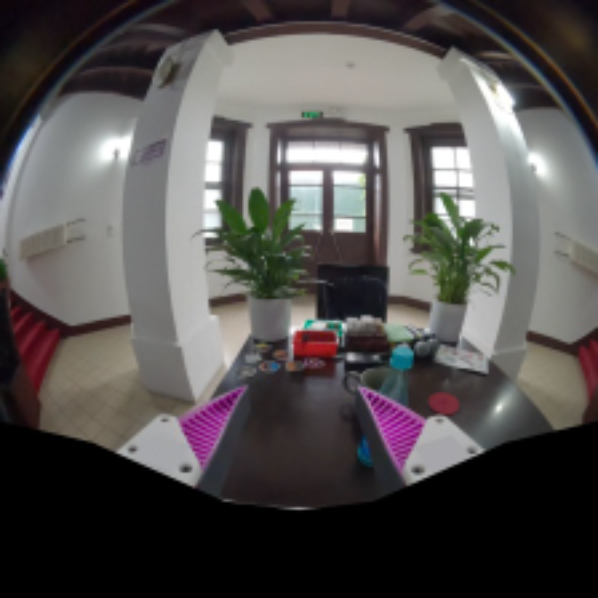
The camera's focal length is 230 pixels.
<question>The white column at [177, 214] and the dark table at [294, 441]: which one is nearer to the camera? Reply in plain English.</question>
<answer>The nearer one is the dark table.</answer>
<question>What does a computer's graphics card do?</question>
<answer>It processes the images and video that are shown on the screen.</answer>
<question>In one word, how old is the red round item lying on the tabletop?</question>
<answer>Unknown</answer>
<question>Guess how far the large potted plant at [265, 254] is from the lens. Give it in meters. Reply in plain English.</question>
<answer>Its depth is about 0.8 m.</answer>
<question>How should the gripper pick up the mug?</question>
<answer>Gently and upright, in case it's full.</answer>
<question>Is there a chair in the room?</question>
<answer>Yes, there is a black chair behind the table.</answer>
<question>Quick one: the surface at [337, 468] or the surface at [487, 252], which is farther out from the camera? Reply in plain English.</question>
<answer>Probably the surface at [487, 252].</answer>
